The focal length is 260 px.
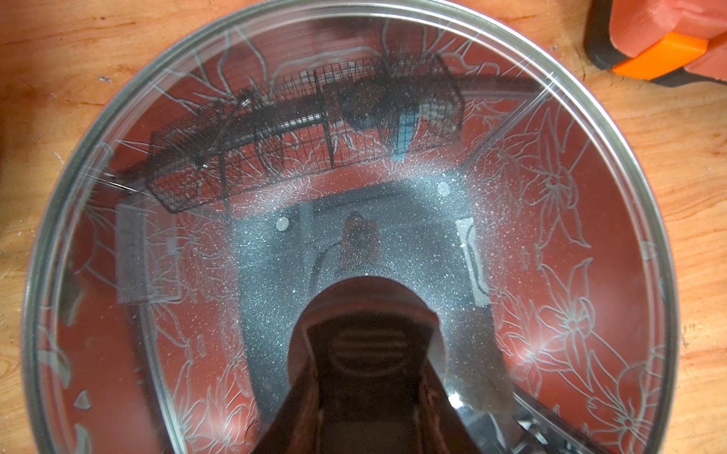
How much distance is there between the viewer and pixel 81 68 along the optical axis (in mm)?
209

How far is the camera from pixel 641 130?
8.80 inches

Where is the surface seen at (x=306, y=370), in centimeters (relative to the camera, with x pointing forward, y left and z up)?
(8.0, 1.7, -4.1)

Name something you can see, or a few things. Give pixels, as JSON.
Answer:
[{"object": "glass", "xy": [553, 276]}]

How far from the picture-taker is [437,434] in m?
0.068

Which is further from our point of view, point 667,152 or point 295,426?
point 667,152

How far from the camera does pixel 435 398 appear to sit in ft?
0.250

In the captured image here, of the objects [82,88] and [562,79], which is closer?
[562,79]

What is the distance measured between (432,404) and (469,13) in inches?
6.44

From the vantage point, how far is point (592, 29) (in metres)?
0.213

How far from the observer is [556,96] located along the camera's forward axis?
5.50 inches

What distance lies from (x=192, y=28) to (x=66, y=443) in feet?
0.867

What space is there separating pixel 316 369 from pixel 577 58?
1.008 ft

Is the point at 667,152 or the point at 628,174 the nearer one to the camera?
the point at 628,174

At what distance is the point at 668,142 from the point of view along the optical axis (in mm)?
225

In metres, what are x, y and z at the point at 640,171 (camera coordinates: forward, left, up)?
(0.134, -0.148, 0.028)

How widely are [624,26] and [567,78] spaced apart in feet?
0.376

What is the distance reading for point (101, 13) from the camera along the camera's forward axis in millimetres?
210
